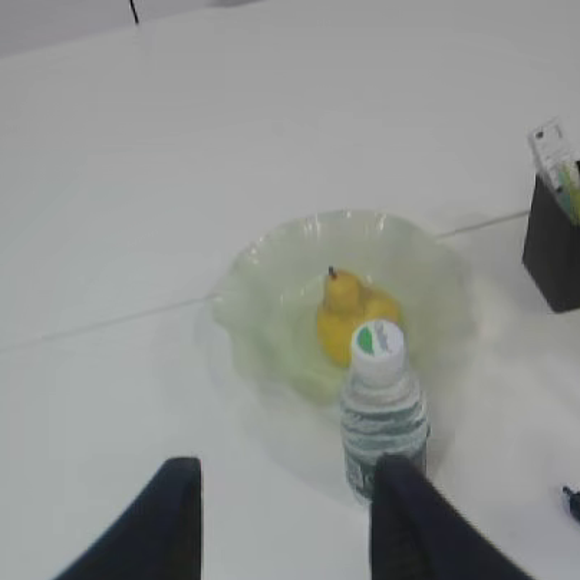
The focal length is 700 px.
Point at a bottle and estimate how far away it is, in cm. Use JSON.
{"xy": [384, 412], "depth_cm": 43.3}
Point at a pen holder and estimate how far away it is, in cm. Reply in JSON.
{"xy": [579, 264], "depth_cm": 57.9}
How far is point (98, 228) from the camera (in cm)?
79.8
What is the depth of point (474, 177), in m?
0.76
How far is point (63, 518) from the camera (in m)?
0.57
